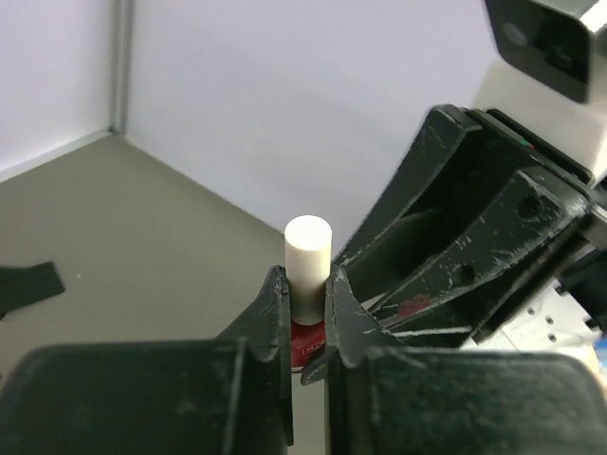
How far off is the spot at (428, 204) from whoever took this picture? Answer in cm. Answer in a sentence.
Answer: Measured from the camera, the spot at (428, 204) is 15.5 cm away.
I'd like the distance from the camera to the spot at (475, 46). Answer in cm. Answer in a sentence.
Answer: The photo places the spot at (475, 46) at a depth of 52.9 cm.
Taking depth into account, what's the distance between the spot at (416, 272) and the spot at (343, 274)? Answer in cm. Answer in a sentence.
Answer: Measured in 3D, the distance from the spot at (416, 272) to the spot at (343, 274) is 3.1 cm.
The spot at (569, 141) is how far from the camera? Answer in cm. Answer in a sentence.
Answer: The scene depth at the spot at (569, 141) is 12.6 cm.
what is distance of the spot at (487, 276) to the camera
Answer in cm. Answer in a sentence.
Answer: In this image, the depth of the spot at (487, 276) is roughly 12.7 cm.
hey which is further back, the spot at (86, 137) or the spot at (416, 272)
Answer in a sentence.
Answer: Of the spot at (86, 137) and the spot at (416, 272), the one with the larger depth is the spot at (86, 137).
